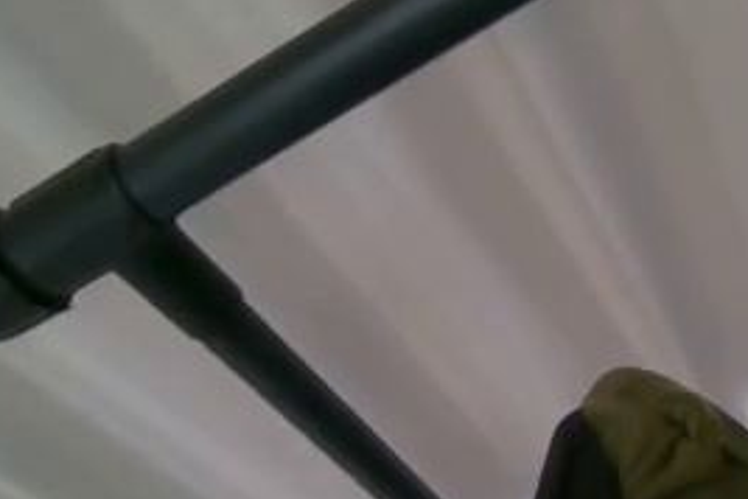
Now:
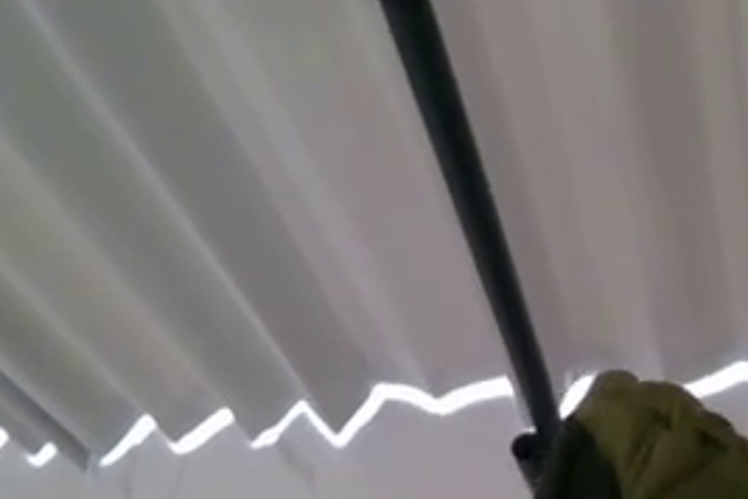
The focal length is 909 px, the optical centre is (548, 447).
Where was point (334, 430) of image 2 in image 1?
out of view
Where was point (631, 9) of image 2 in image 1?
[447, 161]
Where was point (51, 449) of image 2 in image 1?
out of view
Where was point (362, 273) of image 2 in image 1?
out of view
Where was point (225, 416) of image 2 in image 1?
out of view
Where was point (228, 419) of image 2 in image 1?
out of view
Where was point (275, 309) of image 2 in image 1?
out of view
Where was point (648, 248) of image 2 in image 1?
[556, 365]
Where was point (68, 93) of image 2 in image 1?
out of view
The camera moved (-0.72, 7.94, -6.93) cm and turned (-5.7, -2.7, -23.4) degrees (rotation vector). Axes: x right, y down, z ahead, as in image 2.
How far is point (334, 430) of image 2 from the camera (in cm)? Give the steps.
In image 1: out of view, so can't triangulate
Estimated depth ~ 167.7 cm
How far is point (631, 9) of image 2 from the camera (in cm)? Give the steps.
In image 1: (447, 161)
Lens distortion: small
Corrected for the turn = (447, 161) rotated by (5.7, 2.7, 23.4) degrees = (631, 52)
Shift in y = 52 - 9 = 43 px
Pixels from centre = 52 - 447 = -395 px
Depth = (focal length * move down - pixels from centre * move ahead) / shift = (909 * 7.94 - (-395) * (-6.93)) / 43 = (7217.46 - 2737.35) / 43 = 4480.11 / 43 = 104.2 cm
